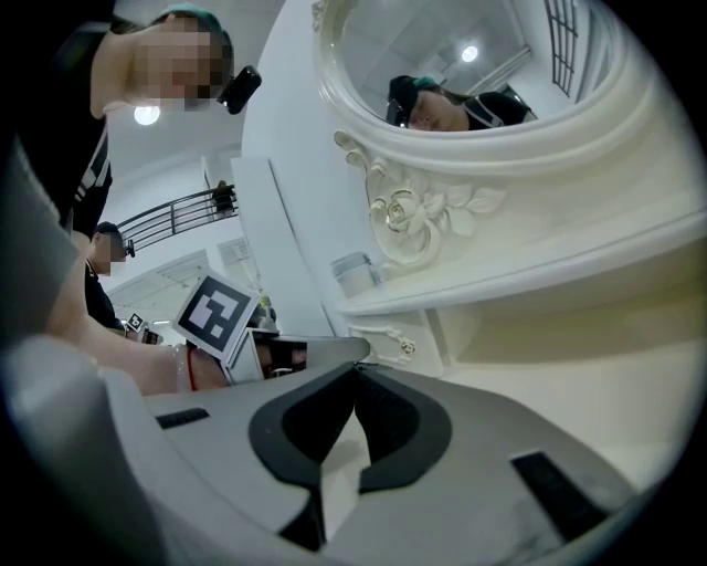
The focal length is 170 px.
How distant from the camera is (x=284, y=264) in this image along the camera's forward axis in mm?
854

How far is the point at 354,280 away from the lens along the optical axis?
35.9 cm

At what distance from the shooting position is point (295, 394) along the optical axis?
0.064 m

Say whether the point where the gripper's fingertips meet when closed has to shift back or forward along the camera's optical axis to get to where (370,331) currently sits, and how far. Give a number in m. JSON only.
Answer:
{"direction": "forward", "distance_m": 0.095}

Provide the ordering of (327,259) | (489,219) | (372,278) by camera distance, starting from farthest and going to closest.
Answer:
(327,259)
(372,278)
(489,219)

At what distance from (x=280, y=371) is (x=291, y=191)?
0.858 meters

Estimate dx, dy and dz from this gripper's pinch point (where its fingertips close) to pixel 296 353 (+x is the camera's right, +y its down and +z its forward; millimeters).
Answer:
(-50, 19, 44)

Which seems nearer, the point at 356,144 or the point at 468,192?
the point at 468,192

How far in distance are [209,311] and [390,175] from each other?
29.5cm

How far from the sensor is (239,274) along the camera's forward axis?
3.433 m

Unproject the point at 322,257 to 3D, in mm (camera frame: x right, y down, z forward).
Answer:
(-140, -98, 701)

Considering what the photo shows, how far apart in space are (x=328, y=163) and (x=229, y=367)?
0.538 m

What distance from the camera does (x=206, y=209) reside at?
2.691 meters

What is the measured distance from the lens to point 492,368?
11.5 centimetres

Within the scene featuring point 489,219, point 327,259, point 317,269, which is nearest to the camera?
point 489,219

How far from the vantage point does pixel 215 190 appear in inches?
110.48

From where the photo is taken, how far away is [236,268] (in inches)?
134.43

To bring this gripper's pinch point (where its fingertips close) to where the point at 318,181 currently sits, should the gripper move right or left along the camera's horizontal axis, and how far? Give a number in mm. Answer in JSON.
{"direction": "left", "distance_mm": 117}

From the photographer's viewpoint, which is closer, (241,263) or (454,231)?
(454,231)

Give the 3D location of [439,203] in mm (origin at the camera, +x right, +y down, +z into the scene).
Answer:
(114, -103, 200)

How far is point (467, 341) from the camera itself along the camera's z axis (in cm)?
15.1

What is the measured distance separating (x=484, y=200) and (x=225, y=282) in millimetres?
282

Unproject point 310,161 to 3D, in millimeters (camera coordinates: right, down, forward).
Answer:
(-156, -422, 512)

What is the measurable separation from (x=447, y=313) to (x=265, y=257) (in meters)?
0.888

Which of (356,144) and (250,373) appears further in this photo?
(356,144)

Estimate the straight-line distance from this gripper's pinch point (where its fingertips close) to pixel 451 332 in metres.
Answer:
0.108

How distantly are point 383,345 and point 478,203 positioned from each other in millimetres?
206
